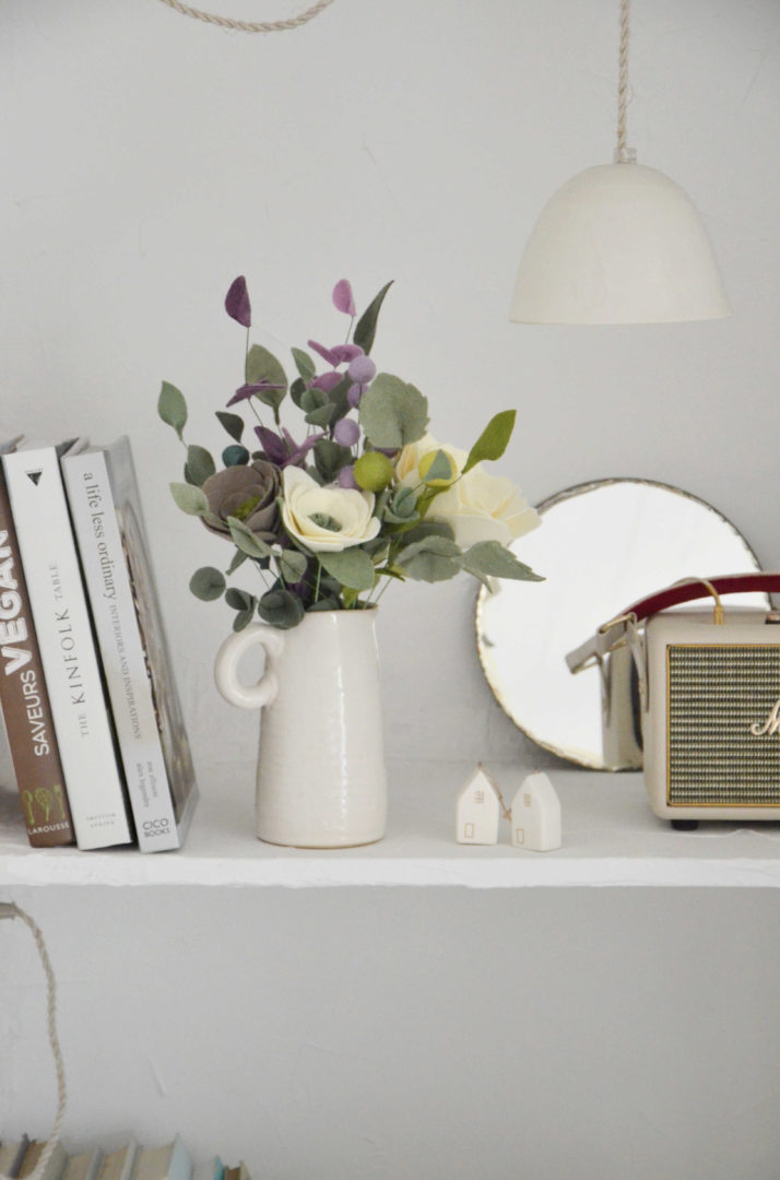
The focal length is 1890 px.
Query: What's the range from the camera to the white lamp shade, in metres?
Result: 1.20 meters.
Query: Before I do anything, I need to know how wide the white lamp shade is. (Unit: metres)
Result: 0.12 meters.
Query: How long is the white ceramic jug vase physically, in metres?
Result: 0.15 meters.
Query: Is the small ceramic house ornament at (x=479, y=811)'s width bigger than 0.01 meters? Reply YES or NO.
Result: YES.
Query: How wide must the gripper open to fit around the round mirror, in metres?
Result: 0.20 meters.
